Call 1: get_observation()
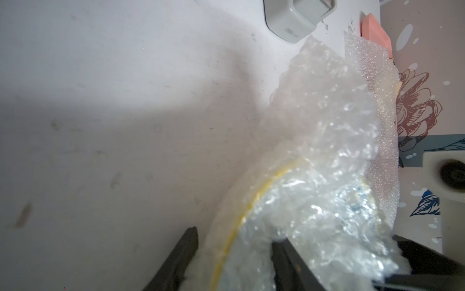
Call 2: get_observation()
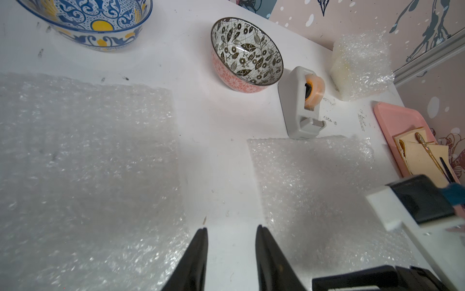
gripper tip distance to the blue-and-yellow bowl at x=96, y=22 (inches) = 11
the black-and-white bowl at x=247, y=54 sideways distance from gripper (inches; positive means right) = 1
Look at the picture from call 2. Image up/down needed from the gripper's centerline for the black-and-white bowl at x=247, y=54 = up
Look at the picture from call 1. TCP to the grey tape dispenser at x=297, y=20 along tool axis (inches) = 4
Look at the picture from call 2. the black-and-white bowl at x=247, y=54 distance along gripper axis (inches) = 10
